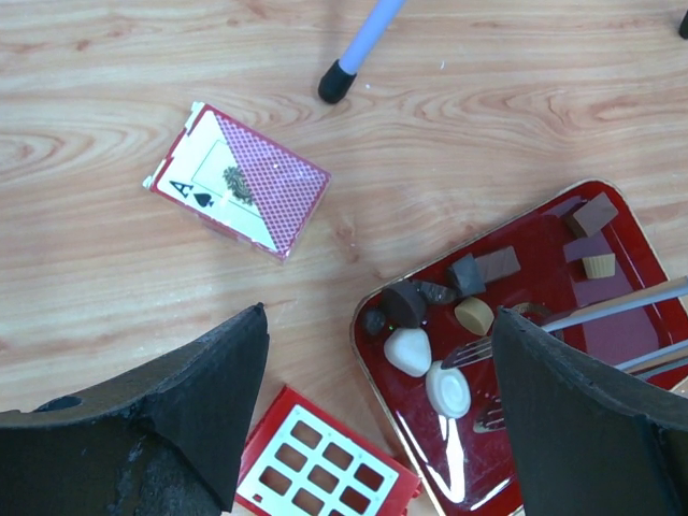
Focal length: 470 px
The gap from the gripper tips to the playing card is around 17.8 centimetres.
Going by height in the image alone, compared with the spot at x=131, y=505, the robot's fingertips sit higher.
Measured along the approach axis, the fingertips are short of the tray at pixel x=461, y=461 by 1.0 centimetres.
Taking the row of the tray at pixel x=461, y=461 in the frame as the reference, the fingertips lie above it.
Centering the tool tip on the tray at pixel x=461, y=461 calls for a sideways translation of 5.3 centimetres right.
